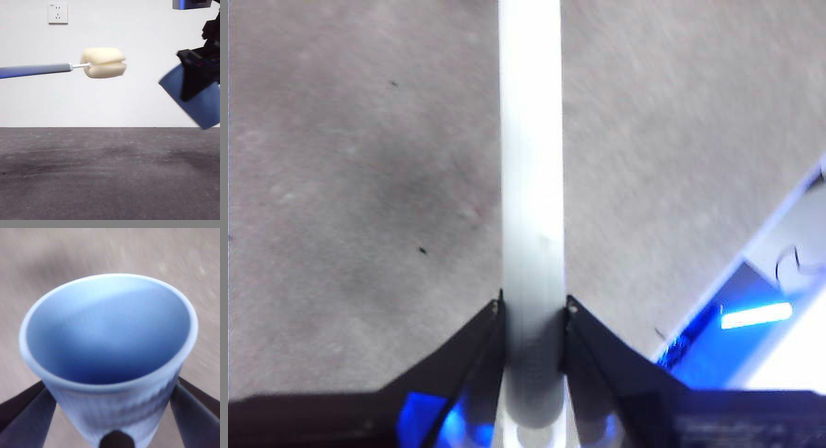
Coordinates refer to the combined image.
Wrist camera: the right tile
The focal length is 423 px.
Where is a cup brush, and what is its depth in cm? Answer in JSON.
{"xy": [532, 186], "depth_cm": 11.5}
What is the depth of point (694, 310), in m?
0.266
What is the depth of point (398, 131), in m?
0.289
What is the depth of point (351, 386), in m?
0.254
